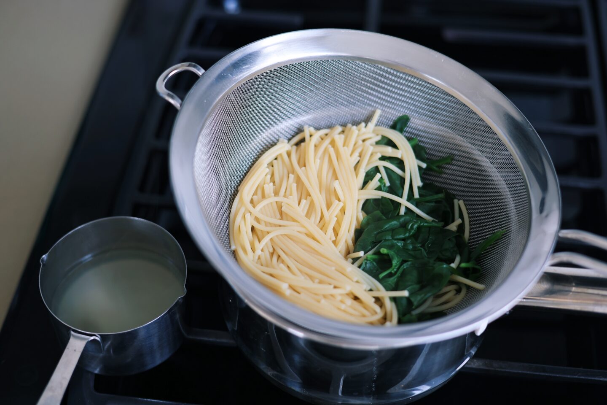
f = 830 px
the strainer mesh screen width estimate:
19.0 cm
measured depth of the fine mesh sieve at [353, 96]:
51.0 cm
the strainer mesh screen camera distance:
51.4 cm
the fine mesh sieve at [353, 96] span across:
23.9 cm
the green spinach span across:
8.5 cm
